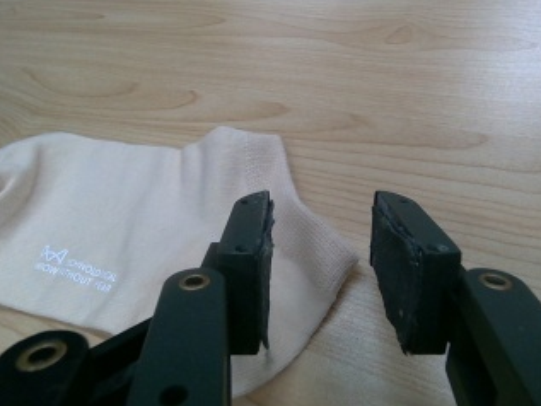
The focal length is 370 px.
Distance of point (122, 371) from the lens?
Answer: 0.063m.
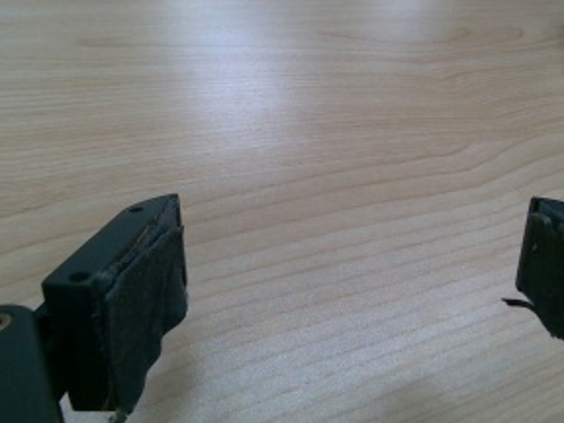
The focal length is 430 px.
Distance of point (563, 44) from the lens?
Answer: 0.260m.
